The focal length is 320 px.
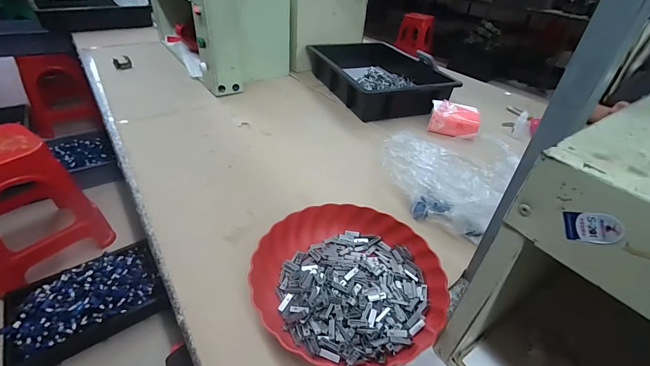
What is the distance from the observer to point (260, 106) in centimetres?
89.8

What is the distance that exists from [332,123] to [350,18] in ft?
1.72

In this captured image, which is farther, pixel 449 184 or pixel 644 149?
pixel 449 184

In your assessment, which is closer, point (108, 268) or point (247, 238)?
point (247, 238)

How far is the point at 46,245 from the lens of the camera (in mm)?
1211

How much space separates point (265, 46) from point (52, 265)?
1.15 meters

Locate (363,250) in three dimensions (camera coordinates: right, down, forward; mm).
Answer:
(60, 103, 487)

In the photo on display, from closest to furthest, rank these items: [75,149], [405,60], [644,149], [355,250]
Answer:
[644,149], [355,250], [405,60], [75,149]

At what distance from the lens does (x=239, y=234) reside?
0.50m

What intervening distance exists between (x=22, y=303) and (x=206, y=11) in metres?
1.11

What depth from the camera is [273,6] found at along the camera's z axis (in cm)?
96.4

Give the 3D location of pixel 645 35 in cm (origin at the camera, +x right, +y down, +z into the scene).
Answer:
(84.8, -38.9, 83.4)

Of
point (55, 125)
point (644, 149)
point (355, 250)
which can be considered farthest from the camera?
point (55, 125)

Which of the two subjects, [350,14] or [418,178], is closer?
[418,178]

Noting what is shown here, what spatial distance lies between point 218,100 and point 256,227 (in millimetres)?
532

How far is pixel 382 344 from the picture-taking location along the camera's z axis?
1.178 ft

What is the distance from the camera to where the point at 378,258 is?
475mm

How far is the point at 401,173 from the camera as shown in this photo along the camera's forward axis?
561 millimetres

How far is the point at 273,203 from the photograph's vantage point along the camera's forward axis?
57.9cm

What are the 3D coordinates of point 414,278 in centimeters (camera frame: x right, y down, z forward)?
(12.6, 13.4, 44.4)

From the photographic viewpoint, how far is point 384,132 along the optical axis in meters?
0.79

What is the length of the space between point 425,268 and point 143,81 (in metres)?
1.08

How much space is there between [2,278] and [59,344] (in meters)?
0.35
